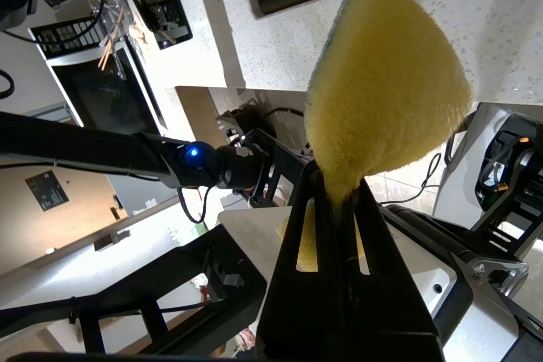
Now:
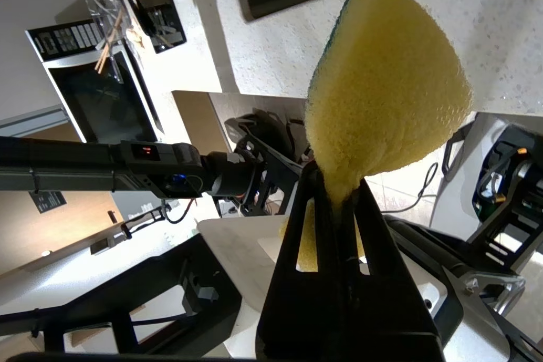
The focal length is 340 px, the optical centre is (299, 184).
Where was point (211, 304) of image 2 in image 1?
[237, 291]
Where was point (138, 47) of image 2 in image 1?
[141, 43]
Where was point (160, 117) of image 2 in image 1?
[163, 112]
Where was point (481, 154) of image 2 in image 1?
[484, 144]
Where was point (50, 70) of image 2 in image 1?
[53, 68]
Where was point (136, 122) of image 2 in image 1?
[139, 118]
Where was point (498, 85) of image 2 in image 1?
[509, 77]
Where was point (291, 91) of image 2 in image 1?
[302, 85]
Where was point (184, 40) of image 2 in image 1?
[189, 35]
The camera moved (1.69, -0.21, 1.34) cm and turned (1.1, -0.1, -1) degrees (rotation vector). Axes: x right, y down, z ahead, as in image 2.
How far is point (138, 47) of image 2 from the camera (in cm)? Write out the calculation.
In image 1: (141, 43)
Lens distortion: small
Corrected for the turn = (141, 43) rotated by (-1.1, 0.1, 1) degrees = (145, 48)
Shift in x = 145 - 138 = 7 px, too small to triangulate
Depth ~ 113.7 cm
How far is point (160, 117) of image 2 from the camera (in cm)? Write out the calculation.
In image 1: (163, 112)
Lens distortion: small
Corrected for the turn = (163, 112) rotated by (-1.1, 0.1, 1) degrees = (165, 116)
Shift in x = 165 - 160 = 5 px, too small to triangulate
Depth ~ 140.5 cm
